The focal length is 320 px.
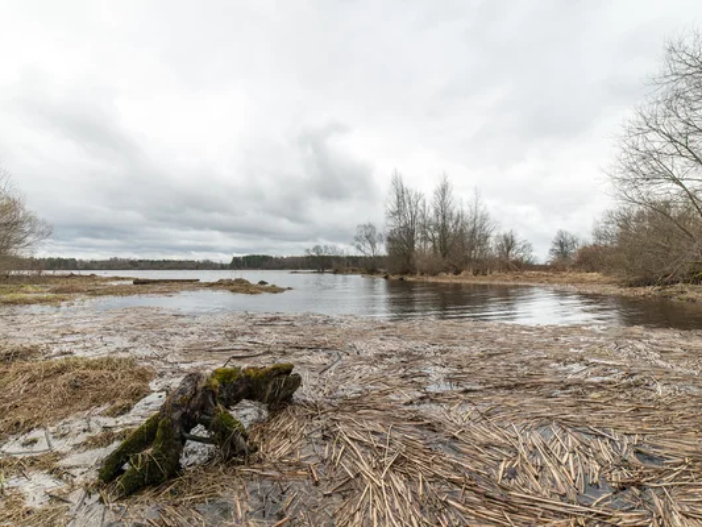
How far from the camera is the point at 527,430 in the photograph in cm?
364

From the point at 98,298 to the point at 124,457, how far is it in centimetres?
2456

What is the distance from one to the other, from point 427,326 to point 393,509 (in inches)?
349

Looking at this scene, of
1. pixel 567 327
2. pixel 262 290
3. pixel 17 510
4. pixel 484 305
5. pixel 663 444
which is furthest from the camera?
pixel 262 290

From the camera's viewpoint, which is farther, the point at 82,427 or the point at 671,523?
the point at 82,427

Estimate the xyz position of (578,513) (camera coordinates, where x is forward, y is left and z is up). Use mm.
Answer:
(2349, -1576, -1741)

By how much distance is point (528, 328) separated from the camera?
10207 mm

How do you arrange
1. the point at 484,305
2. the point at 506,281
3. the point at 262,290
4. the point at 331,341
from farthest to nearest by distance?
the point at 506,281 > the point at 262,290 > the point at 484,305 > the point at 331,341

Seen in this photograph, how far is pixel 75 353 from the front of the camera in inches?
260

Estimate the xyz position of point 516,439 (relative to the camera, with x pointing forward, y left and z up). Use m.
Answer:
(3.40, -1.68, -1.80)

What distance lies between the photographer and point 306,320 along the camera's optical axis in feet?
41.4

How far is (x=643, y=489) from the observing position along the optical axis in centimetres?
263

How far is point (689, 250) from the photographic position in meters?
19.3

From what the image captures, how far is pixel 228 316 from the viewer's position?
13569mm

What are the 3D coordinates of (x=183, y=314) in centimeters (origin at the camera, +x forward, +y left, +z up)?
(1426, 764, -232)

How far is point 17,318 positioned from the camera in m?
11.6

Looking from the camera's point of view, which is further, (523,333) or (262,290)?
(262,290)

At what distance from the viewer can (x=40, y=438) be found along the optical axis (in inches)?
128

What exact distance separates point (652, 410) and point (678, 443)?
3.19 feet

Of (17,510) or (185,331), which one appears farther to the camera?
(185,331)

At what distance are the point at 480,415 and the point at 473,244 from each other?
185ft

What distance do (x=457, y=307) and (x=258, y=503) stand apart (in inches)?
607

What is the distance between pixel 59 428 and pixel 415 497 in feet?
12.7
